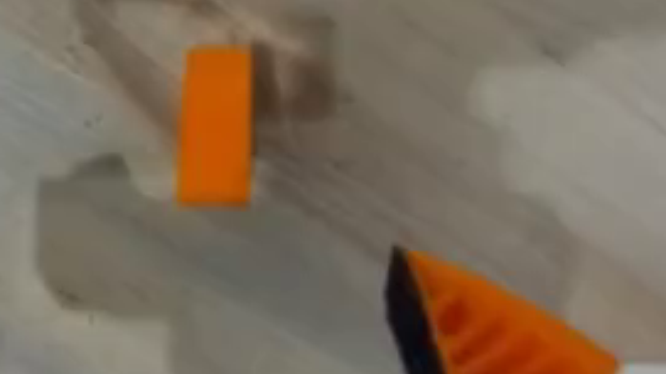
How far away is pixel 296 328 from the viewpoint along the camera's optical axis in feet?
1.115

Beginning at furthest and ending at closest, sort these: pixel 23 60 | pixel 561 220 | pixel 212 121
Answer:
pixel 561 220
pixel 23 60
pixel 212 121

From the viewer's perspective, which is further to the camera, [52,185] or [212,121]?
[52,185]

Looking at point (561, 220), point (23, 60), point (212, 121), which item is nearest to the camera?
point (212, 121)

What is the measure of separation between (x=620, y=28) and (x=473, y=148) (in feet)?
0.202

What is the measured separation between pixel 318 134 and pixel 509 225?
0.077 meters

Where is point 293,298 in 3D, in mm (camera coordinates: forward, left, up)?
(337, 15, -42)

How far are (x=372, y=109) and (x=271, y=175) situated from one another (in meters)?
0.042

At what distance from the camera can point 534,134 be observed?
33.3 cm

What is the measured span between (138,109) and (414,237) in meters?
0.110

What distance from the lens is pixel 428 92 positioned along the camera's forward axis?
32.6 centimetres

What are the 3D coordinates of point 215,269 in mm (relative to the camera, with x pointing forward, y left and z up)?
(332, 44, -31)

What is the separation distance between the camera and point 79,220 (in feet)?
1.061

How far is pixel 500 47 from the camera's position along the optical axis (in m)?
0.325

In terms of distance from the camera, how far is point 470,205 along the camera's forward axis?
1.102ft

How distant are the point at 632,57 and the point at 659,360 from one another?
0.112 metres

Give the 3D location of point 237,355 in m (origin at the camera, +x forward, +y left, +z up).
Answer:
(0.340, 0.036, -0.064)

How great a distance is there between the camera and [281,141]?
0.324m

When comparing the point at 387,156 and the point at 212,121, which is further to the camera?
the point at 387,156

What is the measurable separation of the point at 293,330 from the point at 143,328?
5.7 centimetres

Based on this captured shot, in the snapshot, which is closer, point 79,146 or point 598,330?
point 79,146

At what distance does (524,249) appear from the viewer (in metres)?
0.341

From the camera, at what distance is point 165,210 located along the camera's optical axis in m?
0.326
